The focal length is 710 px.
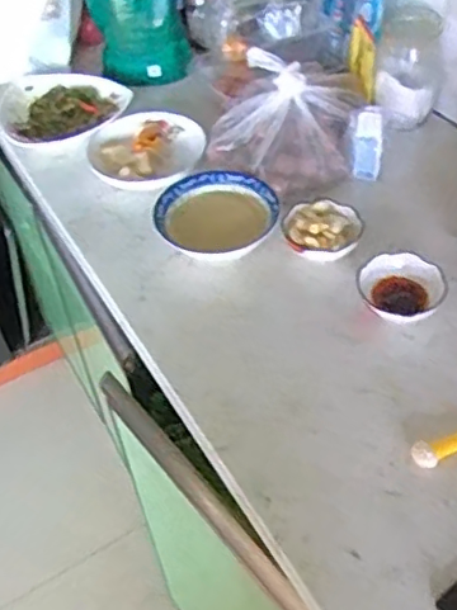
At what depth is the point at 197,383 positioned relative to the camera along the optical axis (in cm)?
76.5

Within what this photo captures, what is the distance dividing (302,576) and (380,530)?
81 mm

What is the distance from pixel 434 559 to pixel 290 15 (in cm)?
81.1

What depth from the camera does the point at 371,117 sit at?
2.964ft

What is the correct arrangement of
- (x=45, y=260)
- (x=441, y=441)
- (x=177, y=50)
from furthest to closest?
(x=45, y=260) → (x=177, y=50) → (x=441, y=441)

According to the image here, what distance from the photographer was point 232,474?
0.689m

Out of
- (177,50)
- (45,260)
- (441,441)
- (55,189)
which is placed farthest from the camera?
(45,260)

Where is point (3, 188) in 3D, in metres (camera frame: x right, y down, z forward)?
(-0.453, -0.236, 1.446)

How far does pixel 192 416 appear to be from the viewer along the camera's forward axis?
0.739m

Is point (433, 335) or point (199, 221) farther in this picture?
point (199, 221)

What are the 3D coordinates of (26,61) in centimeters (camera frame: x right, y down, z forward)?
(-33.0, -39.8, 116.6)

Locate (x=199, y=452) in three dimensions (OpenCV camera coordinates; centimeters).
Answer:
(-2.8, 14.6, 71.5)

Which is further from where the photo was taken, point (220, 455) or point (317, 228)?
point (317, 228)

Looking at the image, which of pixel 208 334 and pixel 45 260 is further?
pixel 45 260

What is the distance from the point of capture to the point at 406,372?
75.2 cm

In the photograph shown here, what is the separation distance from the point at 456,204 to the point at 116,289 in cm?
44.8

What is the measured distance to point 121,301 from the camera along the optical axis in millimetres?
844

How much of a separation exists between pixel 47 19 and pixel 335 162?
1.764ft

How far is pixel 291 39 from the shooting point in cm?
105.2

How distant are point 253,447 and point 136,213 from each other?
1.271ft

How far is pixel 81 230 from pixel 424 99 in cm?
52.2

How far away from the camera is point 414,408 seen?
71.9 centimetres

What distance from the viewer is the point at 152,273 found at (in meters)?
0.886
